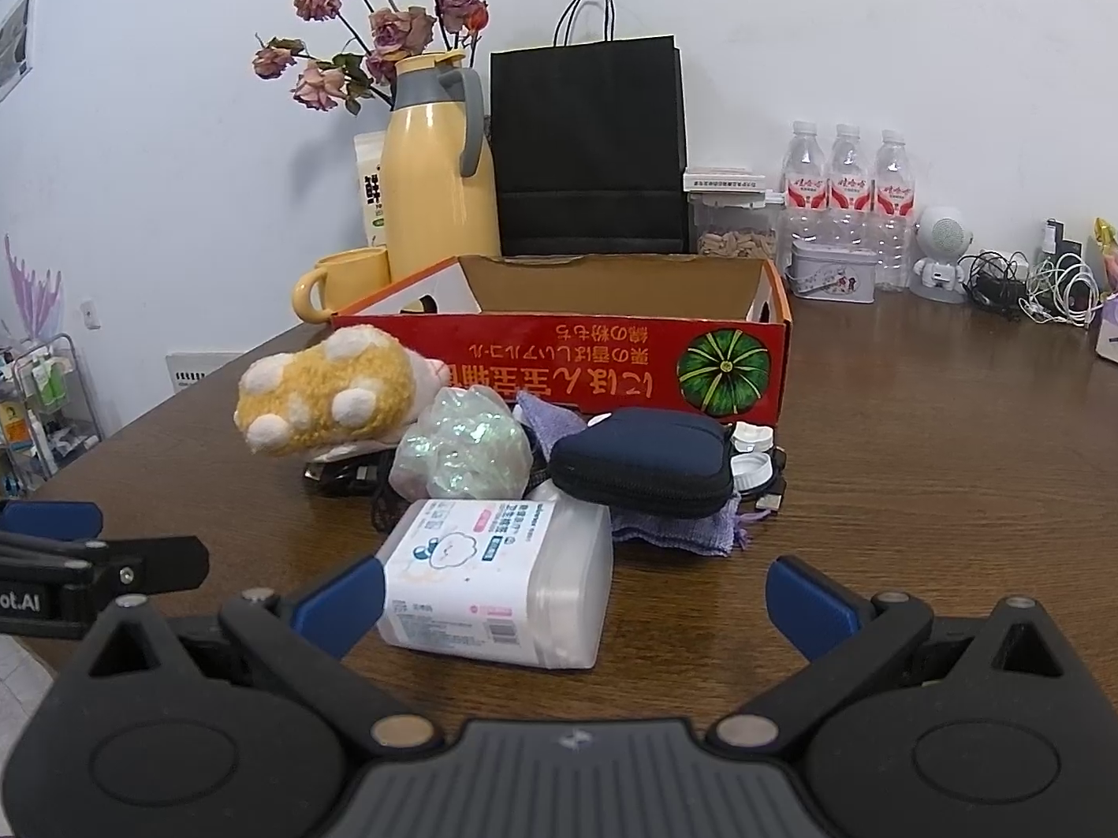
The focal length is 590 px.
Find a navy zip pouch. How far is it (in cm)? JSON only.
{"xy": [653, 462], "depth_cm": 21.9}
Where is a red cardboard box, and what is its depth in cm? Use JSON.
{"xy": [596, 333], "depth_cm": 36.8}
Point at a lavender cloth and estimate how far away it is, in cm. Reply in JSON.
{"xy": [709, 536], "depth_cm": 25.6}
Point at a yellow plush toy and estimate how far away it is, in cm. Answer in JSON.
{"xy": [350, 394], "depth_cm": 27.6}
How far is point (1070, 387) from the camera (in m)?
0.410
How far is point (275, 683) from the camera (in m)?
0.065
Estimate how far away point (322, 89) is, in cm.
61.3
